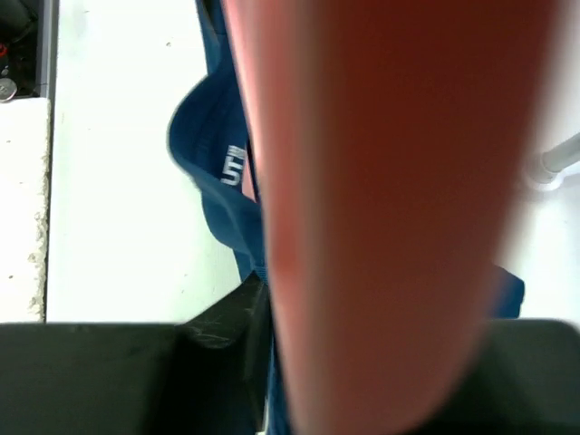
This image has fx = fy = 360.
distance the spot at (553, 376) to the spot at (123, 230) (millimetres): 416
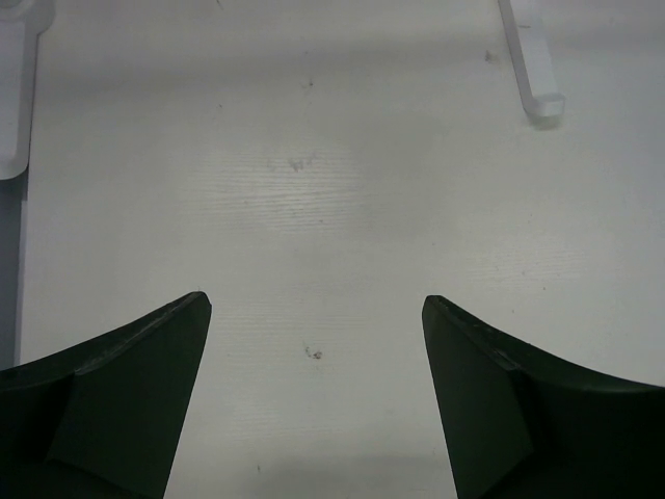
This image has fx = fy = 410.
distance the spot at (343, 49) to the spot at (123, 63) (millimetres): 232
